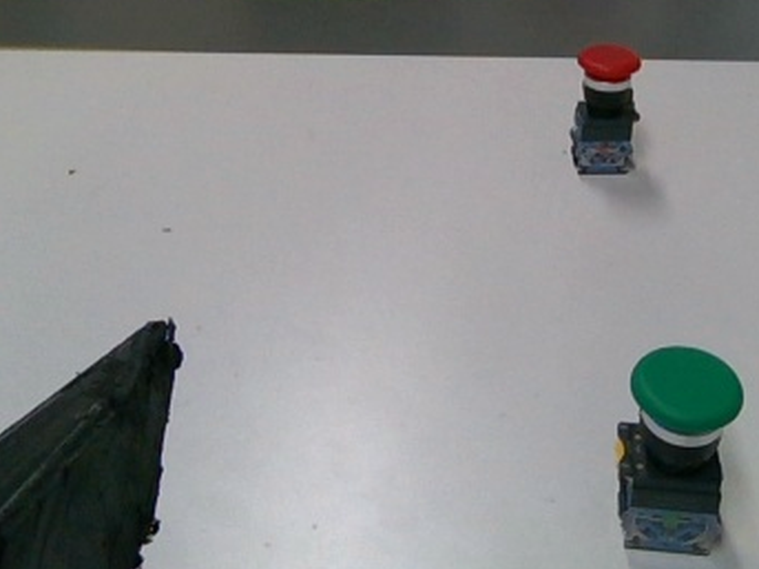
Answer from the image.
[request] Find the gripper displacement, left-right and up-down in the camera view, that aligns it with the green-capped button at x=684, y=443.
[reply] Approximately 6.8 cm right and 15.9 cm down.
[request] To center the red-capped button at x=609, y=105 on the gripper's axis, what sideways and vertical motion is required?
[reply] Move 8.3 cm right and 17.0 cm down.
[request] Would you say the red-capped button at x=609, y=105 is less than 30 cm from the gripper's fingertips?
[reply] nope
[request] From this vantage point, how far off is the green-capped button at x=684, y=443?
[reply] Approximately 29.1 cm.
